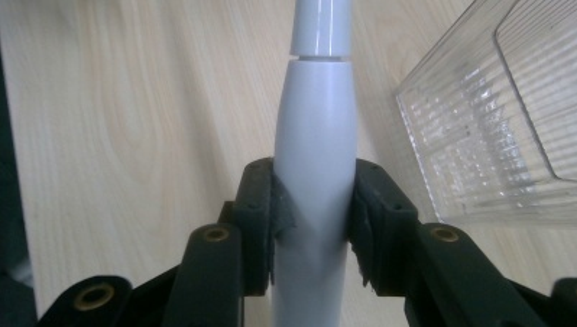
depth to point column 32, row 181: 0.170 m
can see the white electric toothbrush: yes
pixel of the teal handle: no teal handle in this image
